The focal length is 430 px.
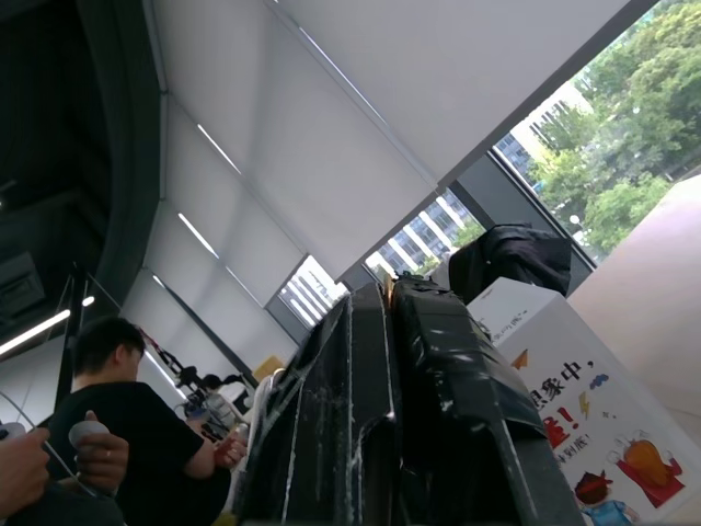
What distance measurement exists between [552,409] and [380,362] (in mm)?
237

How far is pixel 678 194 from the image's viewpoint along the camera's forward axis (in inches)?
27.86

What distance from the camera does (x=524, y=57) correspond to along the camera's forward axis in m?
1.071

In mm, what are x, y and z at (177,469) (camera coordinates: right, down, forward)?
(-395, 490, 1018)

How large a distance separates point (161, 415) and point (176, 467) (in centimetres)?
12.7

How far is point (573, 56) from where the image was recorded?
1019 mm

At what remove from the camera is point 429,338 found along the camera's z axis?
0.065 m

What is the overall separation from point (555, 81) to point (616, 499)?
3.580ft

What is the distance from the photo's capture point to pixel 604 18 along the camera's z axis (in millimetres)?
923

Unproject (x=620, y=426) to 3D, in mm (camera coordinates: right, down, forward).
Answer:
(163, 97, 252)

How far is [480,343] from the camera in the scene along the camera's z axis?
67mm

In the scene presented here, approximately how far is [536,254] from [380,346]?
2.778ft

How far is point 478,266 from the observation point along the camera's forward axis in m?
0.857

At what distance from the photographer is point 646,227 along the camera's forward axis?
0.689 m

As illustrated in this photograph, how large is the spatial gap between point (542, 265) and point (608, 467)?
25.19 inches

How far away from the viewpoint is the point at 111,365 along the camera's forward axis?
3.556 feet

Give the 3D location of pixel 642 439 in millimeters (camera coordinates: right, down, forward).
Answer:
(176, 104, 252)

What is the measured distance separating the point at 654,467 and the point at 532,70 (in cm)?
106.0
